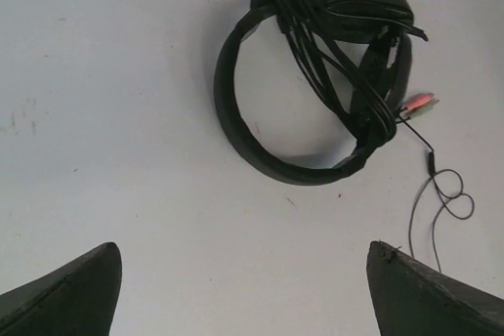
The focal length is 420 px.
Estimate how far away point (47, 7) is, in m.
0.319
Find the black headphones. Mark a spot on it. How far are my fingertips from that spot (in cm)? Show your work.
Where the fingertips would meet: at (243, 251), depth ~ 14.9 cm
Black headphones: at (312, 84), depth ~ 38.9 cm
Ahead = object depth - fingertip depth = 38.9 - 14.9 = 24.0 cm
Right of the fingertips ~ 6.1 cm
Down from the fingertips ~ -12.7 cm
Distance = sqrt(ahead**2 + right**2 + down**2) = sqrt(24.0**2 + 6.1**2 + (-12.7)**2) = 27.8 cm
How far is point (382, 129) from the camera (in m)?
0.351
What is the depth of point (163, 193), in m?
0.334
